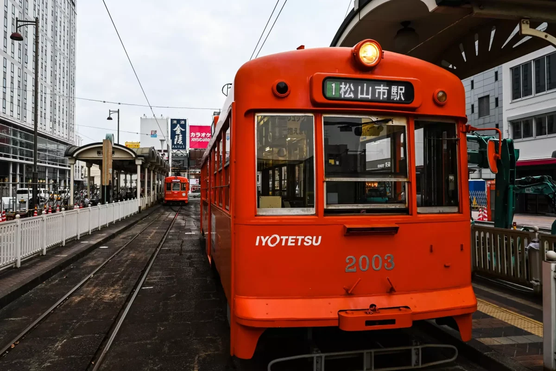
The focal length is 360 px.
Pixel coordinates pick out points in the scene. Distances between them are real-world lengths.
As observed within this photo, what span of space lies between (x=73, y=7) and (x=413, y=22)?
58.7m

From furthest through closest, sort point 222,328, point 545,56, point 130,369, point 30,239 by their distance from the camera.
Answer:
point 545,56 > point 30,239 > point 222,328 > point 130,369

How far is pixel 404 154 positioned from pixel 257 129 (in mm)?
1359

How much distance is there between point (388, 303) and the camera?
10.1ft

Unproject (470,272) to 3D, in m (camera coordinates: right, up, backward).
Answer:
(1.83, -0.83, -3.45)

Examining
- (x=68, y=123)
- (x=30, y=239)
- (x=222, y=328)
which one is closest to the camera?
(x=222, y=328)

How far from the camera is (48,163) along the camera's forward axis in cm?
4222

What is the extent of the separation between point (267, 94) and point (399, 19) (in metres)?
3.96

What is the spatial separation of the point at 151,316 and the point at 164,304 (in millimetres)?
497

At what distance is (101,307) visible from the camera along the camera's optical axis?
17.6ft

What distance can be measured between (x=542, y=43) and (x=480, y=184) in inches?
580

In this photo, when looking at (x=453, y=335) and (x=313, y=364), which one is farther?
(x=453, y=335)

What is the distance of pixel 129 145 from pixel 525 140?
2666 inches

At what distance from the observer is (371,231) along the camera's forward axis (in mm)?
3074

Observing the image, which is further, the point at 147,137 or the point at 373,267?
the point at 147,137

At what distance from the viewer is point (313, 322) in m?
2.94

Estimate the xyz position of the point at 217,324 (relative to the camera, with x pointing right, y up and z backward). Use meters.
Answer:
(-0.80, -1.83, -4.75)

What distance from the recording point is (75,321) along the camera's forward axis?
480 cm

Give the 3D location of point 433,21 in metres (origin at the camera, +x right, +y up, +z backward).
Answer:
(2.54, 2.67, -5.89)

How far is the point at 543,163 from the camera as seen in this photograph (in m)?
19.9

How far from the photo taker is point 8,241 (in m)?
6.96

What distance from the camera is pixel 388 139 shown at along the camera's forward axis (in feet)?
10.9

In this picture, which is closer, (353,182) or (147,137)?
(353,182)
